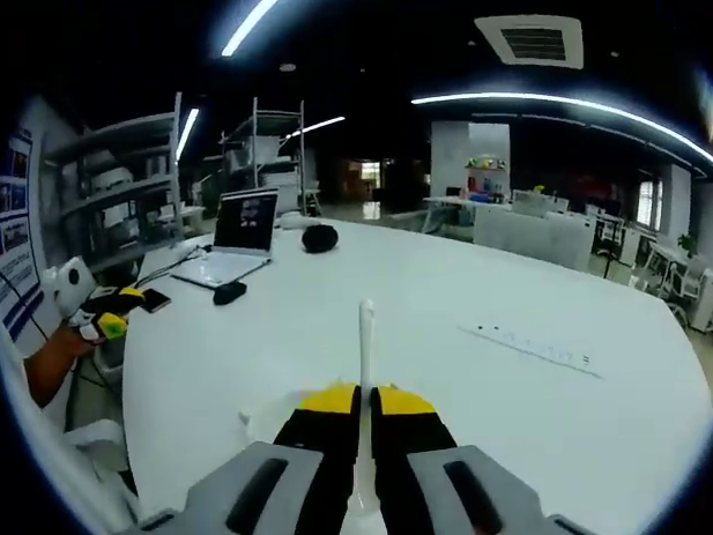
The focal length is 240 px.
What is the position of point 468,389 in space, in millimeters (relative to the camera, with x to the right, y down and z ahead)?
(148, 164, 272)

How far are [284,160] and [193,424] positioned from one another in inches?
104.33

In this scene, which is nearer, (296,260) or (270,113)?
(296,260)

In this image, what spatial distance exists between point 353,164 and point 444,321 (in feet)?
18.152

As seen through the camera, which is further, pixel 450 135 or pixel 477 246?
pixel 450 135

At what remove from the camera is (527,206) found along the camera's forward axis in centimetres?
218.0

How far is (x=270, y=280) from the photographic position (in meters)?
0.651

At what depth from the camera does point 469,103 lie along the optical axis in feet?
11.253

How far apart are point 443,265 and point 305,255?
18.24 inches

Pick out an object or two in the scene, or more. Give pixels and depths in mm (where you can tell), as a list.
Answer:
- slim white spoon [365, 339]
- laptop [236, 232]: 838 mm

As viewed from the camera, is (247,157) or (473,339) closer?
(473,339)

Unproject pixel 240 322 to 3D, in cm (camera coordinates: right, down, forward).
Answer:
(-23.5, 11.1, 44.7)

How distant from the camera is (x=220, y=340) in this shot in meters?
0.389

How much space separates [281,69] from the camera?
7.519 ft

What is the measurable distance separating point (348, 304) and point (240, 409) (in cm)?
31.5

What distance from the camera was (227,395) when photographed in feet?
0.883

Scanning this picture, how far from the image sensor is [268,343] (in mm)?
387

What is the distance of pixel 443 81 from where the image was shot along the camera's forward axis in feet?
8.406
